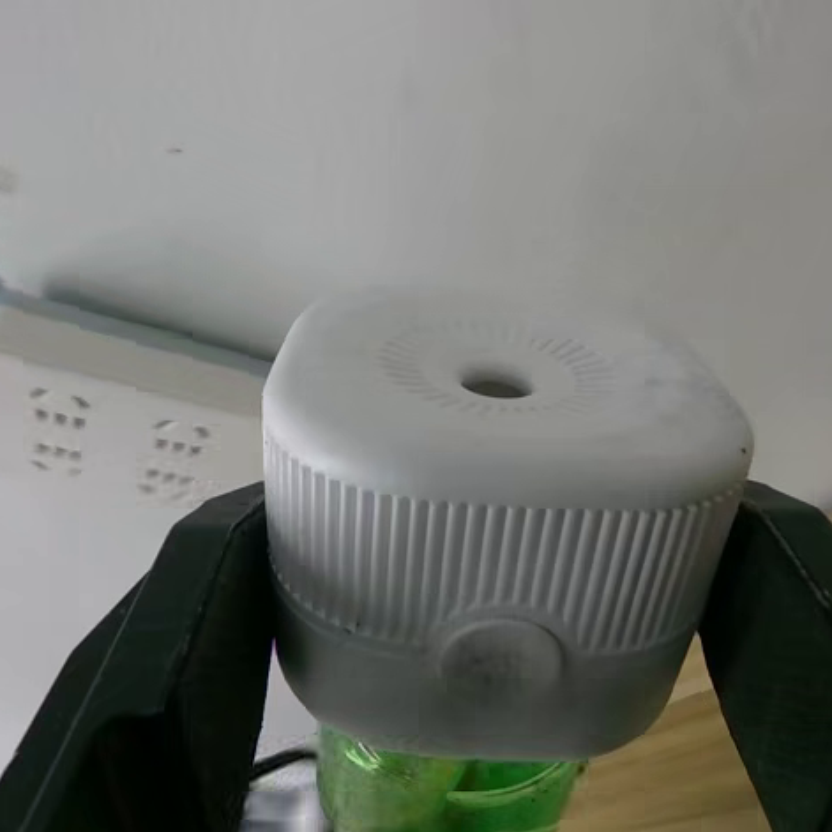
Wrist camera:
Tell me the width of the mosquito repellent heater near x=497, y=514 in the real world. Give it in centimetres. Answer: Probably around 5.1 cm.
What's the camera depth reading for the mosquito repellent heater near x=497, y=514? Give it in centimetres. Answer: Estimated at 6.7 cm.
